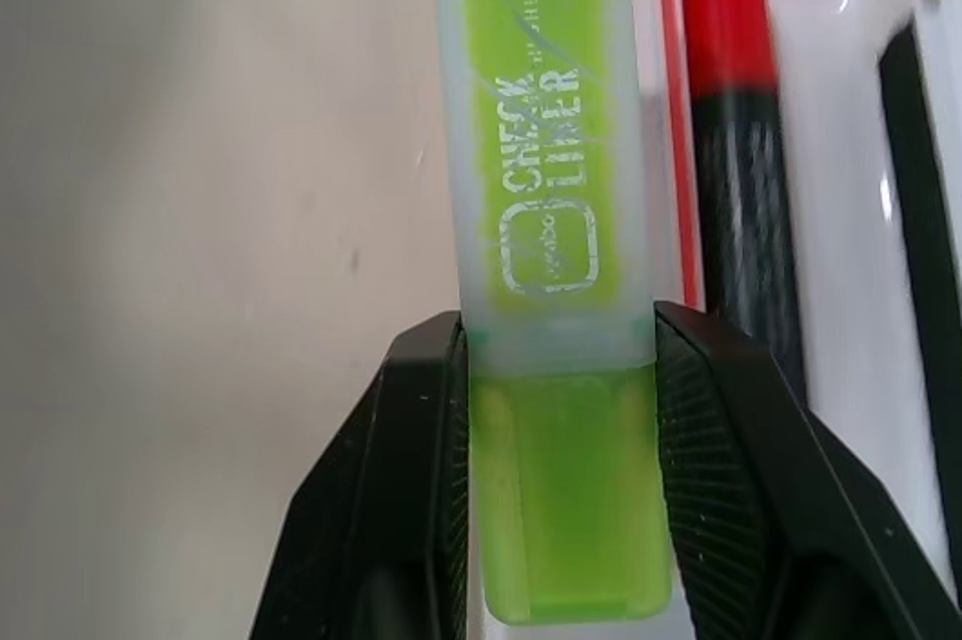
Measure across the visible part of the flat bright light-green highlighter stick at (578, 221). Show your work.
Real size ≈ 2.3 cm
Opposite edges: (455, 231), (645, 217)
Size in pixels = √((645 − 455)² + (231 − 217)²) = 191 px
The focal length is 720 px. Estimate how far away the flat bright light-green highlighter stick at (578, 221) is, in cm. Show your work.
Distance from the camera = focal length × real size ÷ size in pixels = 720 × 2.3 ÷ 191 = 8.7 cm
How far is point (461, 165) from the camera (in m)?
0.09
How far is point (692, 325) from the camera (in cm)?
8.4
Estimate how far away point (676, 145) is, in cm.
14.0
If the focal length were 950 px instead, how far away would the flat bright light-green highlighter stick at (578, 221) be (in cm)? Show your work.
Distance from the camera = focal length × real size ÷ size in pixels = 950 × 2.3 ÷ 191 = 11.4 cm
